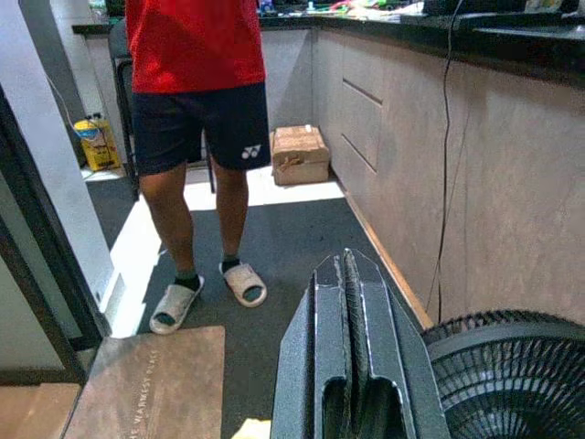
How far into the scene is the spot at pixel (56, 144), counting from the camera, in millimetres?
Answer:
Around 1013 mm.
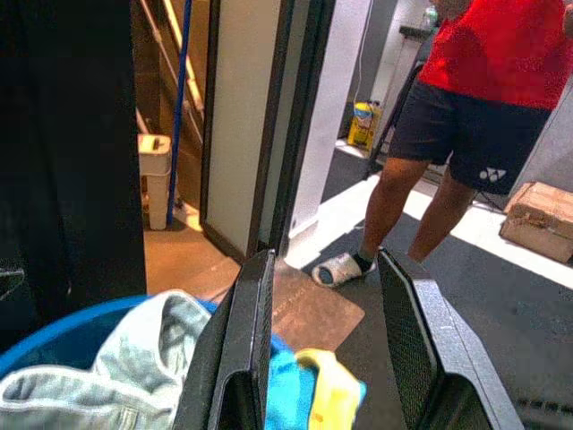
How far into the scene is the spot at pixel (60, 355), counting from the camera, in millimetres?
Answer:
Around 375 mm.
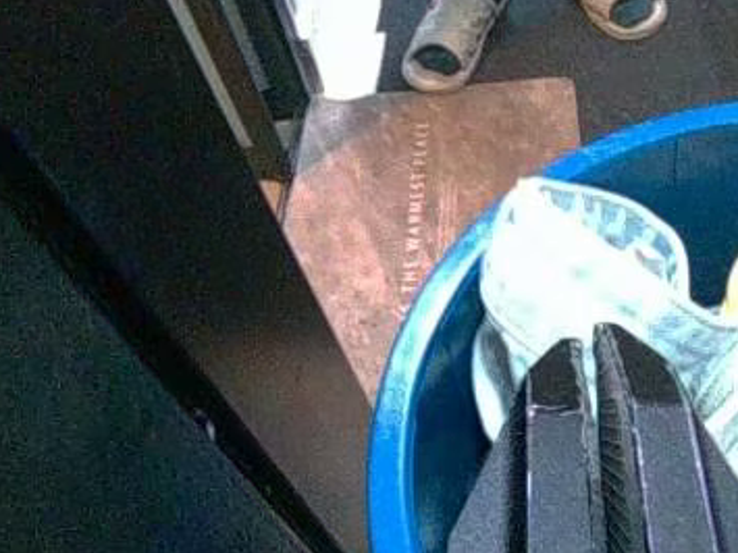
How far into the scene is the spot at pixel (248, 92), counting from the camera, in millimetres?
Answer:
Around 1074 mm.
